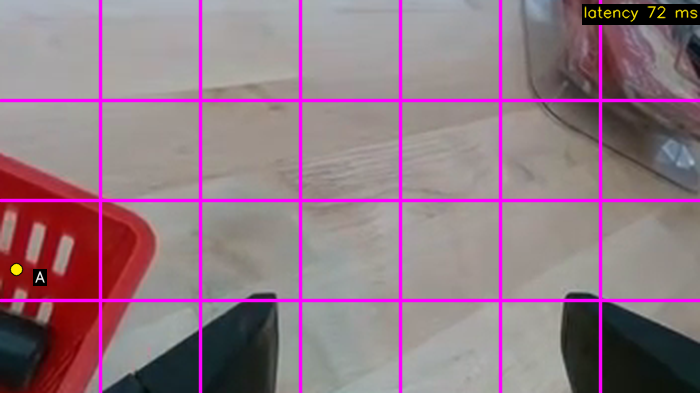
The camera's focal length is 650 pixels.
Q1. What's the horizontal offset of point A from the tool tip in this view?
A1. 9.7cm to the left

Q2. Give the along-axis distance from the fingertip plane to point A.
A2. approximately 4.9cm

